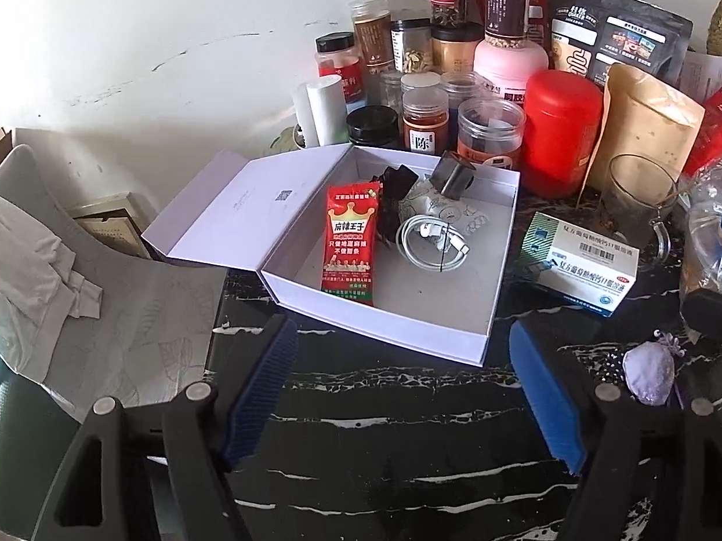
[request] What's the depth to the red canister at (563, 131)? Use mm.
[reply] Roughly 430 mm from the viewpoint.
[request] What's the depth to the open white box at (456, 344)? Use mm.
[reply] Roughly 330 mm from the viewpoint.
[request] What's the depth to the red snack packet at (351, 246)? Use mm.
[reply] Roughly 407 mm from the viewpoint.
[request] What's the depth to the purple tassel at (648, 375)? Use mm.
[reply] Roughly 277 mm from the viewpoint.
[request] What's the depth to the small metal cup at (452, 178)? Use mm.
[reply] Roughly 451 mm from the viewpoint.
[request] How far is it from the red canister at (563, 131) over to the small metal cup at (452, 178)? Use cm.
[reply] It's about 16.4 cm.
